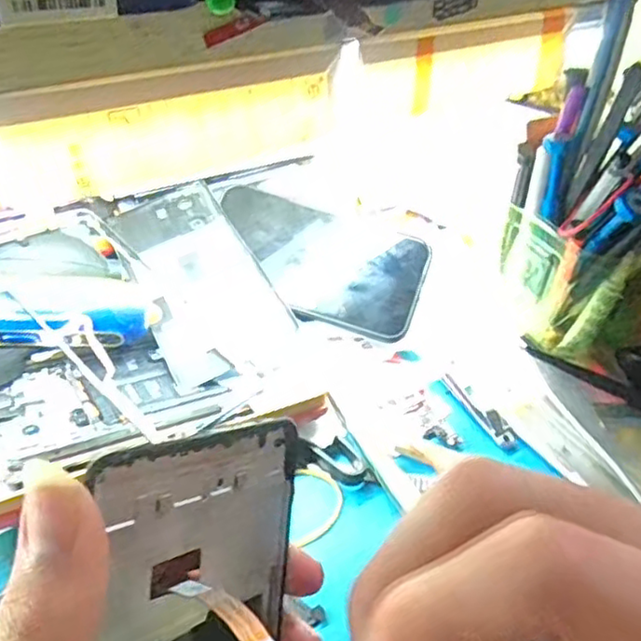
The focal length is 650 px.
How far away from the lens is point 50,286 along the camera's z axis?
1.137 ft

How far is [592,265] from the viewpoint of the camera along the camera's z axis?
1.137ft

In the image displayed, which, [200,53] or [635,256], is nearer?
[200,53]

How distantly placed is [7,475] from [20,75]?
0.555 ft

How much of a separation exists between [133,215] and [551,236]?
26.7 centimetres

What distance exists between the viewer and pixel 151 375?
0.35 m

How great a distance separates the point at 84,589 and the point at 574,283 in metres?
0.30

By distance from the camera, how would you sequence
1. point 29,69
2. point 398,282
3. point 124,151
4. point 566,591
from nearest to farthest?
1. point 566,591
2. point 29,69
3. point 124,151
4. point 398,282

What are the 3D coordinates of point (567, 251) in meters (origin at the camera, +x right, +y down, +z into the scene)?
(0.133, -0.037, 0.351)

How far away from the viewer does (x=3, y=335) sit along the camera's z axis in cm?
34.0

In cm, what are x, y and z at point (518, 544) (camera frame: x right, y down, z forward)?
(3.3, 3.7, 10.8)

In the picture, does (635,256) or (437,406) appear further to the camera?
(437,406)

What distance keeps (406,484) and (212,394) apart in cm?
11.1

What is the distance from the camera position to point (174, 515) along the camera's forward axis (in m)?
0.17

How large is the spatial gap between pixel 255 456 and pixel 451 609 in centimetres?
9.7

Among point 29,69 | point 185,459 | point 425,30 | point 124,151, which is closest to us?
point 185,459

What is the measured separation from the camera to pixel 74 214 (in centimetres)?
38.9

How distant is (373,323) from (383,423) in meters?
0.07

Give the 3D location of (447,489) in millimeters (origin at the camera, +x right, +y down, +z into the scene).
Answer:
(26, 35, 134)

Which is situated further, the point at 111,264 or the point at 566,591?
the point at 111,264

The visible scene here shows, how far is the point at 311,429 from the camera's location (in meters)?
0.35

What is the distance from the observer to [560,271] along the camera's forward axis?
14.18 inches

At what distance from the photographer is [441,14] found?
0.34m
